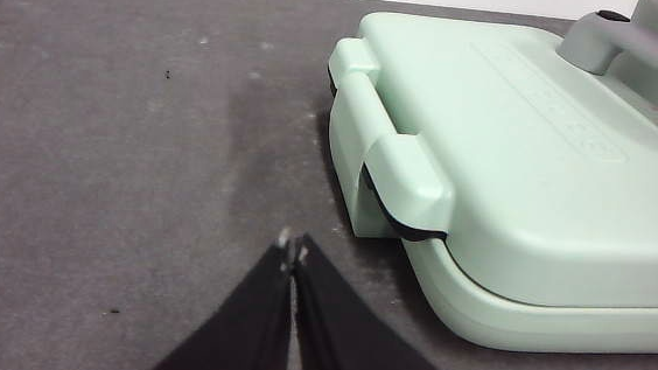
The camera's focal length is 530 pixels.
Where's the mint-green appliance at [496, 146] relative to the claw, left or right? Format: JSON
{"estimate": "right"}
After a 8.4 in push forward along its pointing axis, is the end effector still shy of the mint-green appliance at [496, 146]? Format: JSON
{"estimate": false}
